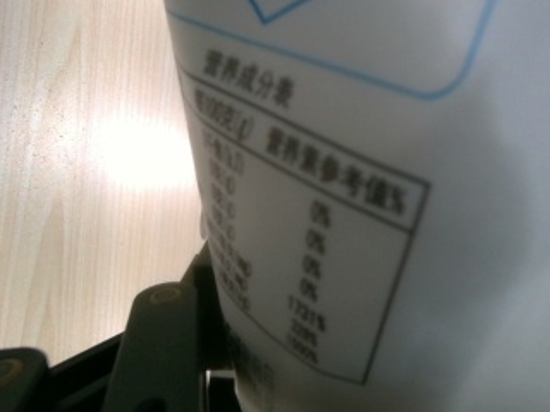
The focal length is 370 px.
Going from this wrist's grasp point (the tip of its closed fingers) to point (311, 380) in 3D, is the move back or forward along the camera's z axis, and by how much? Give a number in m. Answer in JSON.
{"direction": "back", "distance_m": 0.047}

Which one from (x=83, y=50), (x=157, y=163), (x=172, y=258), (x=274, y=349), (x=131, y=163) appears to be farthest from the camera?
(x=172, y=258)

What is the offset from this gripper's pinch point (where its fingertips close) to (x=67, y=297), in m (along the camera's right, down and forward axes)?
(-0.125, 0.042, 0.091)

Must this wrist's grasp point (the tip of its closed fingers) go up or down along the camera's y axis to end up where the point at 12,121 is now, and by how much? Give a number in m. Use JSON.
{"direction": "up", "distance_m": 0.042}

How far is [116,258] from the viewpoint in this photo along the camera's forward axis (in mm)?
247

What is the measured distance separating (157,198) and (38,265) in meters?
0.13

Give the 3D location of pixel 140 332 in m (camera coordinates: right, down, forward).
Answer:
(-0.025, 0.023, 0.070)

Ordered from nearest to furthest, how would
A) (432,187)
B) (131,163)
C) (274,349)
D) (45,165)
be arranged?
(432,187) < (274,349) < (45,165) < (131,163)

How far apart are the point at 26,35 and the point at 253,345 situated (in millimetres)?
170

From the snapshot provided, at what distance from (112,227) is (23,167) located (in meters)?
0.08

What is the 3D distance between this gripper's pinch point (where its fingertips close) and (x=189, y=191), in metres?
0.28

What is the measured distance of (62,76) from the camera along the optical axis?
0.19 m

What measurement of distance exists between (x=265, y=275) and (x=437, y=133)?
34 millimetres

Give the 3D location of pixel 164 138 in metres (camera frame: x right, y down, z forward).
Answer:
(-0.089, -0.055, 0.308)

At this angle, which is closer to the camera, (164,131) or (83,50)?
(83,50)

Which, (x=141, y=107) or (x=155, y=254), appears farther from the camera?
(x=155, y=254)

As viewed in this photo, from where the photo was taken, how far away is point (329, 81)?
0.153 ft

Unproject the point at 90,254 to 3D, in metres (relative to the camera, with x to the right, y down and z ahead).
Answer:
(-0.104, 0.028, 0.219)

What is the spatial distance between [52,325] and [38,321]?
1.1cm

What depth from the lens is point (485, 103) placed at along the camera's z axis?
4.3cm

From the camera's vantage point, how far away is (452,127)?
0.04 metres

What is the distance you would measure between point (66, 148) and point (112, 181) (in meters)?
0.05

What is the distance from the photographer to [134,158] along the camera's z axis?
26.4 cm

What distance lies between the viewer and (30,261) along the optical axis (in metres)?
0.17

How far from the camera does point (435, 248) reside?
4.8 centimetres

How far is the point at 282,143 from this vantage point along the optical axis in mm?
52

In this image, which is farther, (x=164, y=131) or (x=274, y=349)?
(x=164, y=131)
